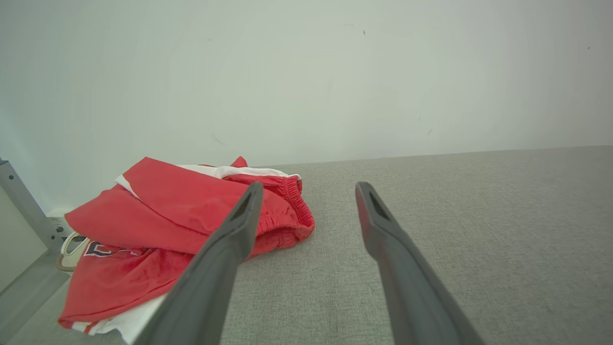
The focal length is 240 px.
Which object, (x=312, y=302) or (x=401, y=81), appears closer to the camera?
(x=312, y=302)

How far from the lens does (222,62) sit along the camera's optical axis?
540 mm

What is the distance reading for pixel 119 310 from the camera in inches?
6.86

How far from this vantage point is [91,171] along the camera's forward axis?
651 mm

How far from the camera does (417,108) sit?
1.872 ft

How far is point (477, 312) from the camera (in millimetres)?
176

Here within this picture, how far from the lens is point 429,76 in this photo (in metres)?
0.54

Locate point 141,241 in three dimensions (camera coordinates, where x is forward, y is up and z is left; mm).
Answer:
(207, -69, 147)

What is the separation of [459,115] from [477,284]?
1.637 feet

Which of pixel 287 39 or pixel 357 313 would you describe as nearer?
pixel 357 313

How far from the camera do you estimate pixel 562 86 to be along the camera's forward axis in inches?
21.26

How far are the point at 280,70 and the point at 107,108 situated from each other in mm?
456

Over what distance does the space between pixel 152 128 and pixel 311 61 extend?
0.44m

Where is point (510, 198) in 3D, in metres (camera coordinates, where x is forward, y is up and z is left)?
(0.291, -0.043, -0.260)

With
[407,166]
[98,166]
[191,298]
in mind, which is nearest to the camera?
[191,298]

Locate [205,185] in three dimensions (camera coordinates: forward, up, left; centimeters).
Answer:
(26.1, -2.3, 11.1)

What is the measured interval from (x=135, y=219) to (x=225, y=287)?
199mm

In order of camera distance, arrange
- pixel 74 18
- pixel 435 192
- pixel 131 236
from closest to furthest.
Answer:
pixel 131 236 → pixel 435 192 → pixel 74 18

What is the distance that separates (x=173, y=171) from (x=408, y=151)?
54.1cm

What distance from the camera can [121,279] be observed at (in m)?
0.19

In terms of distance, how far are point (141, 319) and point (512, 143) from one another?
810 mm

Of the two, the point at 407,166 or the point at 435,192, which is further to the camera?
the point at 407,166

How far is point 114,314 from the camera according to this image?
0.17 m
